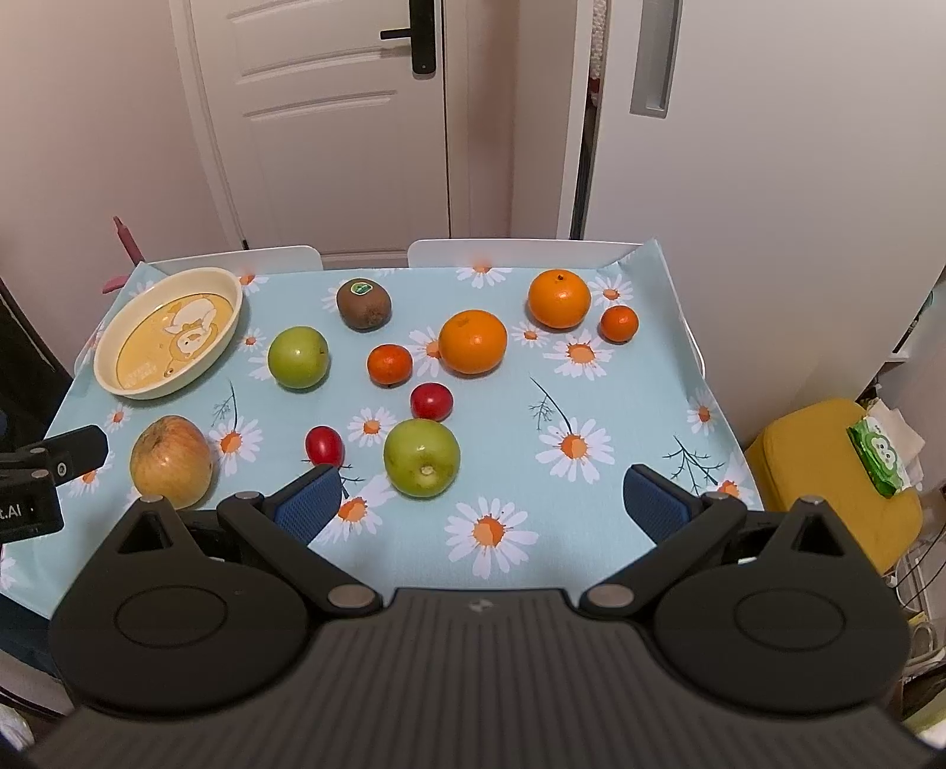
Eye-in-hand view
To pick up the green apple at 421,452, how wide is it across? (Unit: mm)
51 millimetres
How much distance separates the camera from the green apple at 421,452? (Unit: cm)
28.4 centimetres
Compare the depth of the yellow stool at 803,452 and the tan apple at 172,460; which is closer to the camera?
The tan apple
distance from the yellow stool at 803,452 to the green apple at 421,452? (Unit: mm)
788 millimetres
